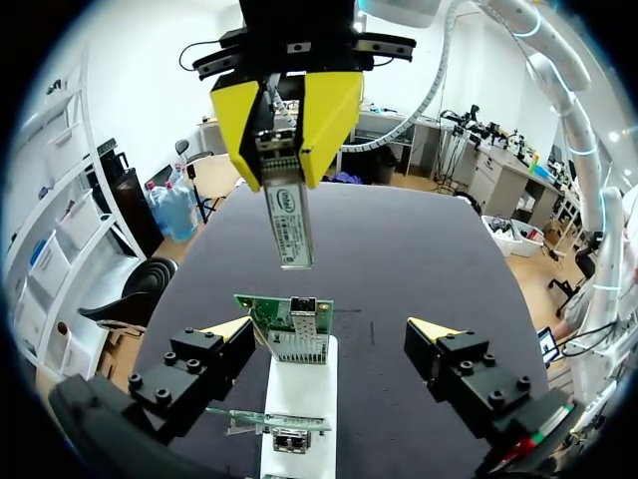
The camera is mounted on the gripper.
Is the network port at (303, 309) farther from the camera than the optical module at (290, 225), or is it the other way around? The network port
